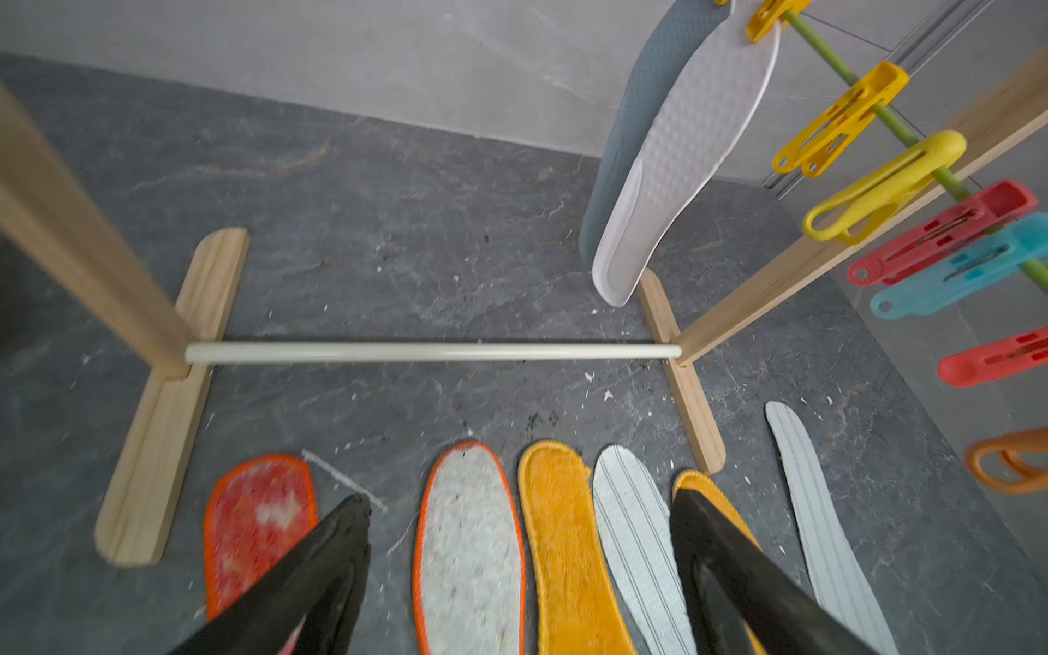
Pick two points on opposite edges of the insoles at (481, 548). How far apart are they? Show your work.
True size ≈ 7.3 cm
Opposite edges: (415, 548), (522, 548)
Apparent size = 522 - 415 = 107 px
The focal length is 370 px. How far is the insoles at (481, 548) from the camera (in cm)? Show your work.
Distance = focal length · true size / apparent size = 370 · 7.3 / 107 = 25.2 cm
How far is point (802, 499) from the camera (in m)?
0.360
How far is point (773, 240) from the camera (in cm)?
60.9
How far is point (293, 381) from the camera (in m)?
0.275
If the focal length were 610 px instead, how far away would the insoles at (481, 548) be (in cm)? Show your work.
Distance = focal length · true size / apparent size = 610 · 7.3 / 107 = 41.6 cm
